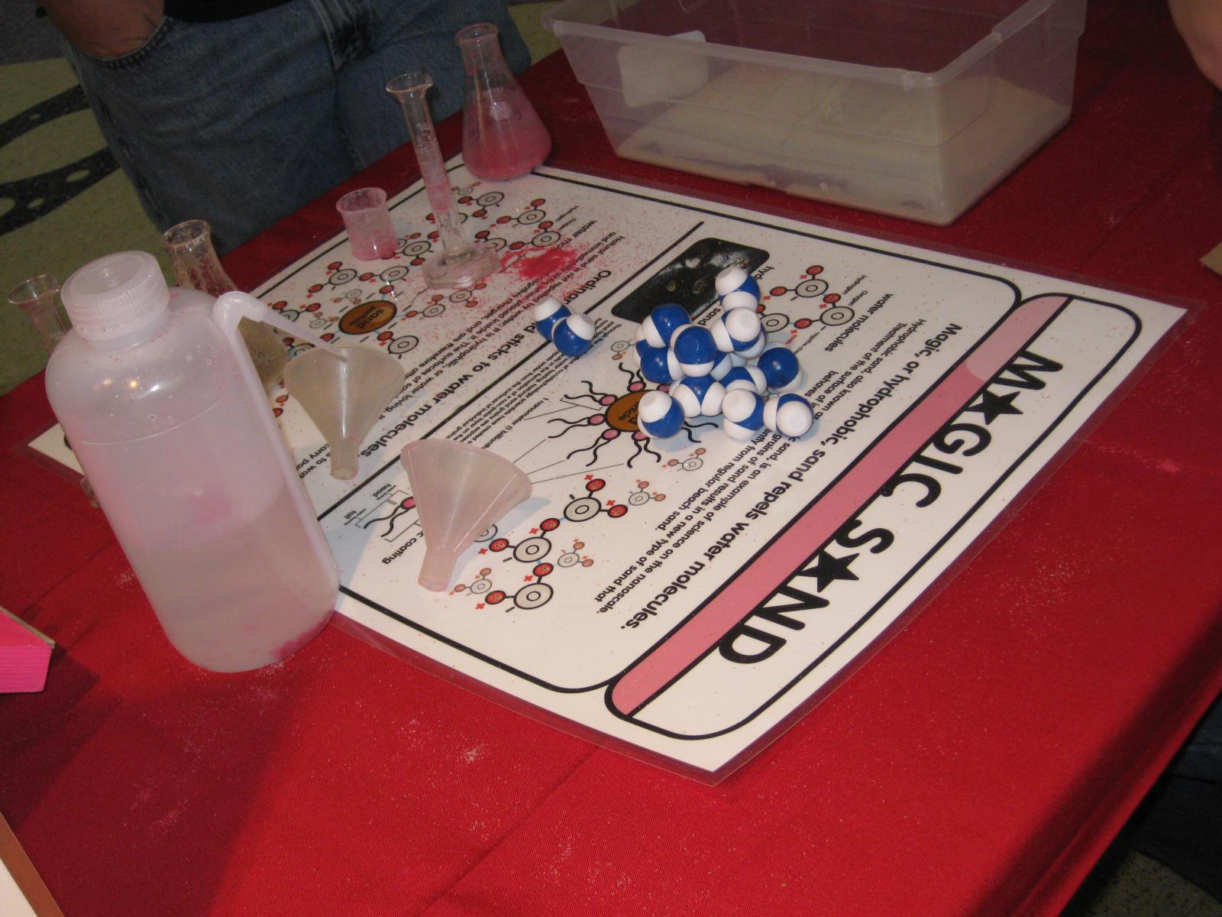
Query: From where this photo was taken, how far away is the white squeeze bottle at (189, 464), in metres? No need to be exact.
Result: 0.70
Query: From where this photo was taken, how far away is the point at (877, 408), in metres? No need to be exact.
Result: 0.81
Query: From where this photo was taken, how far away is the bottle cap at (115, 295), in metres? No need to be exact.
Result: 0.67
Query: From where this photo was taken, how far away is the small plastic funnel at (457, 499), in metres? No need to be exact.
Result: 0.81
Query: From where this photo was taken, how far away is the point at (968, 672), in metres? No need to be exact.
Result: 0.69
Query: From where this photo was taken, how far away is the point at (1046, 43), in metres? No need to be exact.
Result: 0.91
